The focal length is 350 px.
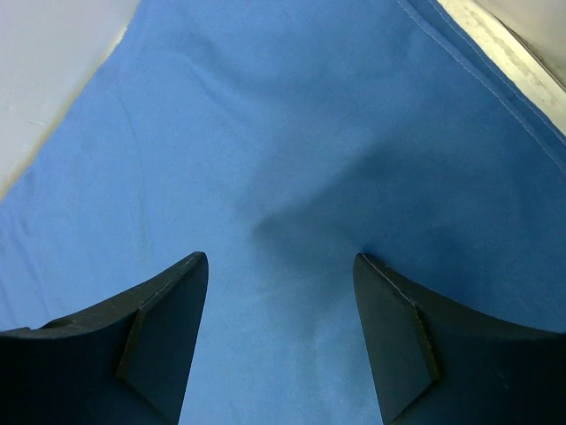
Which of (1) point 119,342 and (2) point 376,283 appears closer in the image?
(1) point 119,342

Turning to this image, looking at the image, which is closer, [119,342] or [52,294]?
[119,342]

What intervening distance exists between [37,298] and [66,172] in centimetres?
11.2

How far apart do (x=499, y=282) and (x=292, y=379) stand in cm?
10.4

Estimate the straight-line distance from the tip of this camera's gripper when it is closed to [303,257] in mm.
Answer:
21

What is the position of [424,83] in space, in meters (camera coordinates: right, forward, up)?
(0.056, 0.136, 0.050)

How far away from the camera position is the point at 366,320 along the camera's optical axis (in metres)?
0.125

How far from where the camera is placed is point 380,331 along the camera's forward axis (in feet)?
0.349

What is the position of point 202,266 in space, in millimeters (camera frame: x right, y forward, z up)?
(-32, 141, -22)

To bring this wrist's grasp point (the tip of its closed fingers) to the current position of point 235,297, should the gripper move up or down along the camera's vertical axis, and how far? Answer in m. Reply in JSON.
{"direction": "down", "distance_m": 0.026}

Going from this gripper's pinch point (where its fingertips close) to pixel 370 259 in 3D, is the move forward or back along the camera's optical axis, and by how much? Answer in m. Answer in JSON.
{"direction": "back", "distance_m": 0.019}

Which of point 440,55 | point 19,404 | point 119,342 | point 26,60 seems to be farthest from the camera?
point 26,60

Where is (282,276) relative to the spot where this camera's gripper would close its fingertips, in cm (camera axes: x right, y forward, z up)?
(0.4, 2.0, -1.3)

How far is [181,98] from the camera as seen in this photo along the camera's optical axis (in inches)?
7.46

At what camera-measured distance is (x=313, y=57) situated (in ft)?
0.507

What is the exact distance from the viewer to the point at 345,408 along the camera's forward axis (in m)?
0.160

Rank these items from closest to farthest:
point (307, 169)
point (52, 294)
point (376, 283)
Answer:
point (376, 283)
point (307, 169)
point (52, 294)

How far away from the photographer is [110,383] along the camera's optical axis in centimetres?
6.8

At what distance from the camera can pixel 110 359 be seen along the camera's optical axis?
68 mm

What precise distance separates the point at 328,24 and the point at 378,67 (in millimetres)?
31

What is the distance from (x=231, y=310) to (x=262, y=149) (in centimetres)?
8.6

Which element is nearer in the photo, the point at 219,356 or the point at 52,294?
the point at 219,356

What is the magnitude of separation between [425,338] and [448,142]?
88 millimetres

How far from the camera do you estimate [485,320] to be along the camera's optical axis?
0.075 meters

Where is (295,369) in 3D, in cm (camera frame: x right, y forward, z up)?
(0.7, 17.1, -7.8)

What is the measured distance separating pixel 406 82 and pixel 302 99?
0.045 m

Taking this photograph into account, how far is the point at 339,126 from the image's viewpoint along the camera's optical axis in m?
0.152
